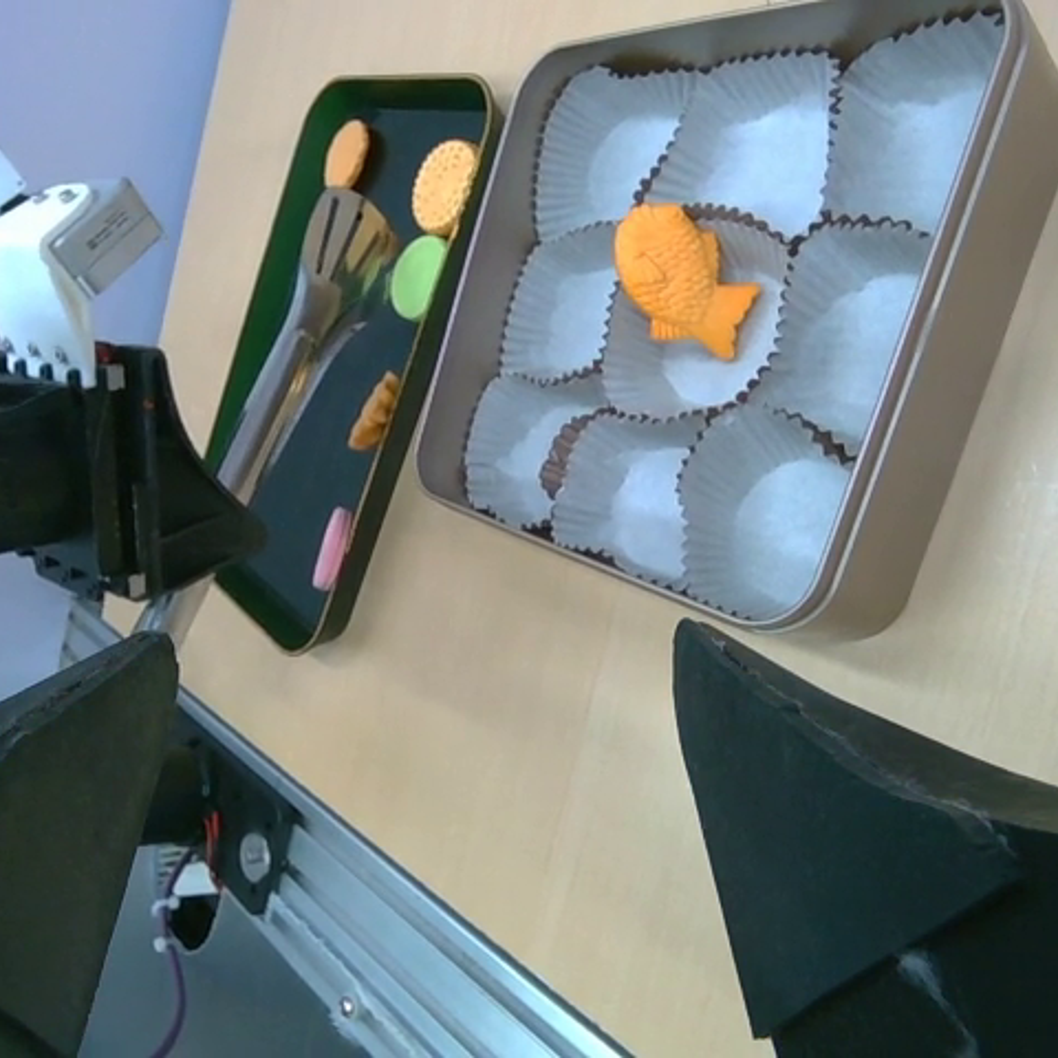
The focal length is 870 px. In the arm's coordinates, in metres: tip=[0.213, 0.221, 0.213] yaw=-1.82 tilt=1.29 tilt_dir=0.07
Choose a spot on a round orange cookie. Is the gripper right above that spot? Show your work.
Round orange cookie: at (450, 166)
Where the gripper would land: (880, 703)
Offset right in the picture ~ -0.158 m
Offset up in the picture ~ 0.275 m
Picture right, in the arm's axes = (cos(yaw), sin(yaw)) = (cos(-1.82), sin(-1.82)) = (-0.247, -0.969)
Picture up, in the arm's axes = (-sin(yaw), cos(yaw)) = (0.969, -0.247)
Move = offset right * picture right + offset up * picture up = -0.158 * (-0.247, -0.969) + 0.275 * (0.969, -0.247) = (0.306, 0.085) m
Goal = tip + move = (0.213, 0.221) + (0.306, 0.085) = (0.519, 0.306) m
Distance to move = sqrt(0.306**2 + 0.085**2) = 0.318 m
Lined up (within 0.02 m)? 0.318 >= 0.02, so no
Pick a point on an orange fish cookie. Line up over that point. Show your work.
Orange fish cookie: at (664, 254)
Where the gripper would land: (880, 703)
Offset right in the picture ~ -0.032 m
Offset up in the picture ~ 0.155 m
Picture right, in the arm's axes = (cos(yaw), sin(yaw)) = (cos(-1.82), sin(-1.82)) = (-0.247, -0.969)
Picture up, in the arm's axes = (-sin(yaw), cos(yaw)) = (0.969, -0.247)
Move = offset right * picture right + offset up * picture up = -0.032 * (-0.247, -0.969) + 0.155 * (0.969, -0.247) = (0.158, -0.007) m
Goal = tip + move = (0.213, 0.221) + (0.158, -0.007) = (0.371, 0.214) m
Distance to move = sqrt(0.158**2 + (-0.007)**2) = 0.158 m
Lined up to begin with (within 0.02 m)? 0.158 >= 0.02, so no
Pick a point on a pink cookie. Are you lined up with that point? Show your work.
Pink cookie: at (338, 530)
Where the gripper would land: (880, 703)
Offset right in the picture ~ -0.251 m
Offset up in the picture ~ 0.106 m
Picture right, in the arm's axes = (cos(yaw), sin(yaw)) = (cos(-1.82), sin(-1.82)) = (-0.247, -0.969)
Picture up, in the arm's axes = (-sin(yaw), cos(yaw)) = (0.969, -0.247)
Move = offset right * picture right + offset up * picture up = -0.251 * (-0.247, -0.969) + 0.106 * (0.969, -0.247) = (0.165, 0.217) m
Goal = tip + move = (0.213, 0.221) + (0.165, 0.217) = (0.378, 0.438) m
Distance to move = sqrt(0.165**2 + 0.217**2) = 0.273 m
Lined up (within 0.02 m)? 0.273 >= 0.02, so no
